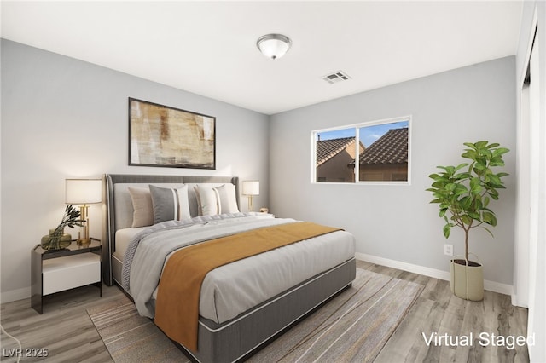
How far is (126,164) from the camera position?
332 centimetres

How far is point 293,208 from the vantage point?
4.89 meters

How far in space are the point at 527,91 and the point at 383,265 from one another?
2.60 m

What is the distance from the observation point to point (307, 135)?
15.3 feet

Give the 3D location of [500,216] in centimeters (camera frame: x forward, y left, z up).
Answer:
(281, -253, -39)

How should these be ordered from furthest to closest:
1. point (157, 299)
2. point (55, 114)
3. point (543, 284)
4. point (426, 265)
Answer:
1. point (426, 265)
2. point (55, 114)
3. point (157, 299)
4. point (543, 284)

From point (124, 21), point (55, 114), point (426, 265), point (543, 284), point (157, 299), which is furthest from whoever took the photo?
point (426, 265)

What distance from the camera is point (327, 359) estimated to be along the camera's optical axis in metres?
1.76

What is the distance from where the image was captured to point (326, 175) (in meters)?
4.55

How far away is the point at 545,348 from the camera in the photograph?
1.18m

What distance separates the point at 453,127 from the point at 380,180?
1.15 meters

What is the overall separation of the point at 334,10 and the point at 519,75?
1.99 m

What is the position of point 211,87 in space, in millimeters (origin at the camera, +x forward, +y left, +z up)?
(3793, 930, 1417)

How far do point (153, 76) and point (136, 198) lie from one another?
65.2 inches

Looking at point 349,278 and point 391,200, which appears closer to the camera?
point 349,278

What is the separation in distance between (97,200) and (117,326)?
1.30m

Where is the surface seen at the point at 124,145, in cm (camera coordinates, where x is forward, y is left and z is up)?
(331, 194, 48)

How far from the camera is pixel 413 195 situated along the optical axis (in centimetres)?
344

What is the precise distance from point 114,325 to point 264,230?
1.53m

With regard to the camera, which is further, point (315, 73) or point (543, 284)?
point (315, 73)

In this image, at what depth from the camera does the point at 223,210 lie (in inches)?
145

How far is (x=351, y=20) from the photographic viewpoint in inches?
86.6

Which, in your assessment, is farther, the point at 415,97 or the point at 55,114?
the point at 415,97
